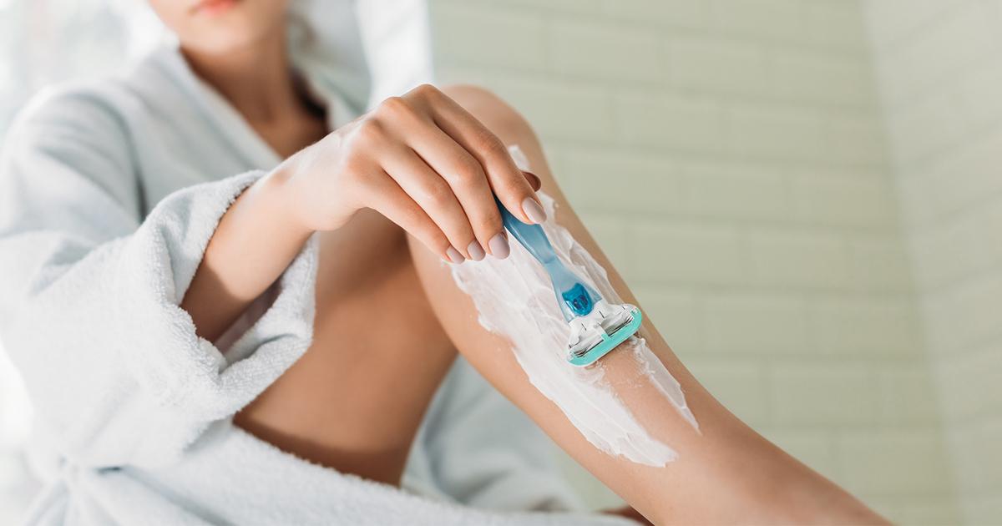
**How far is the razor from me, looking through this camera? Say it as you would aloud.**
seventy-eight centimetres

